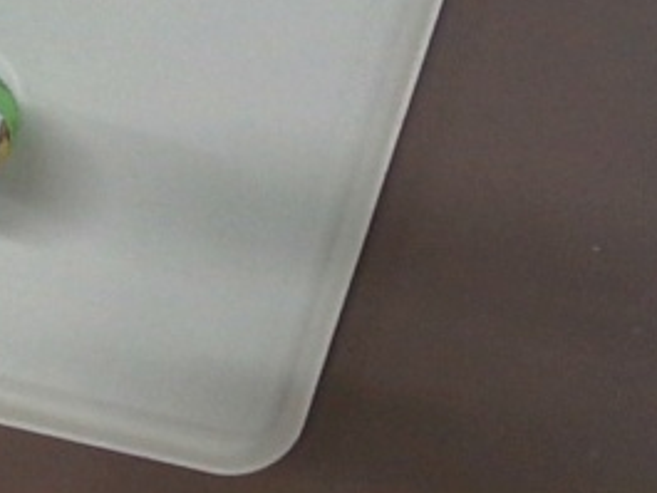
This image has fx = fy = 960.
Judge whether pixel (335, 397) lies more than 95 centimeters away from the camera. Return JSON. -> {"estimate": false}
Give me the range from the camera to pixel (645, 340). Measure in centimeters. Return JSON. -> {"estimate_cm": 46.2}
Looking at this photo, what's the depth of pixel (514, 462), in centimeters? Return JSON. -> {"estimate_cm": 47.5}
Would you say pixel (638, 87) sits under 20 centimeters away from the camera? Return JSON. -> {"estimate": false}
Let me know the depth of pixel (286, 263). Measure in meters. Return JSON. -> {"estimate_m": 0.427}
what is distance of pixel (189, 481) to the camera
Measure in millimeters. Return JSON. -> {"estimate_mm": 458}
